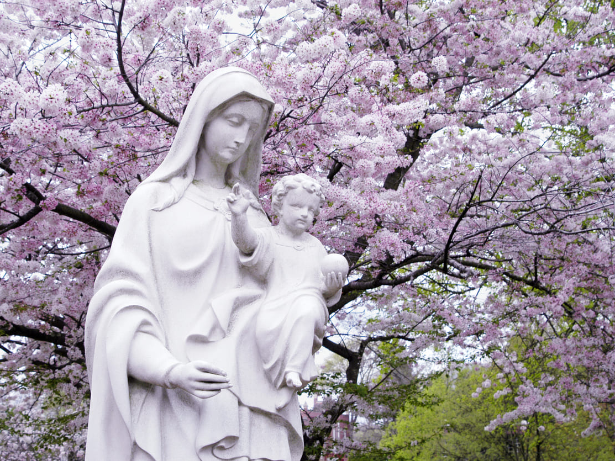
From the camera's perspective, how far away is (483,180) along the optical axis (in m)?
9.59

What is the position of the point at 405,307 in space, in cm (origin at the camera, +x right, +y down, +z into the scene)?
(164, 130, 1211)

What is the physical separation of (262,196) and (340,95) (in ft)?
5.42

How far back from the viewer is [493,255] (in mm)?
10412

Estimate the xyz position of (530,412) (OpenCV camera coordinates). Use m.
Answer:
(3.93, 3.22, 12.72)

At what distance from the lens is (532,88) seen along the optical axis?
12093 mm

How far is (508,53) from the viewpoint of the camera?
11557 mm

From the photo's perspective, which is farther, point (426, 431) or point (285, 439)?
point (426, 431)

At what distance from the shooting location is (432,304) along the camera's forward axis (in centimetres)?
1095

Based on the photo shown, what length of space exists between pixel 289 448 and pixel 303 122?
549cm

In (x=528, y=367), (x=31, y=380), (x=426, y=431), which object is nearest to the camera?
(x=31, y=380)

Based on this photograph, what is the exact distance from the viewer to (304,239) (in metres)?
3.55

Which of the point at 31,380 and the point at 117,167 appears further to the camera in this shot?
the point at 31,380

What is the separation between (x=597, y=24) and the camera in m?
12.3

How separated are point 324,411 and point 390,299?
205cm

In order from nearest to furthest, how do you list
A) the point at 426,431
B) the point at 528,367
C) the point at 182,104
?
the point at 182,104
the point at 528,367
the point at 426,431

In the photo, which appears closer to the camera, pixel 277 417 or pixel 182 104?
pixel 277 417

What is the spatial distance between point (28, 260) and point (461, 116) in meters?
6.68

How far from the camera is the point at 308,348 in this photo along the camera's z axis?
3.13m

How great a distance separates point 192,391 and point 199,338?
366 millimetres

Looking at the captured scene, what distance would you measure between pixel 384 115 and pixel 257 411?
6136 mm

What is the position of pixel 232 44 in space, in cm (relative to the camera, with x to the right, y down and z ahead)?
(-96, -237, 919)

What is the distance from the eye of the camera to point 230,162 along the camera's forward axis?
3602 mm
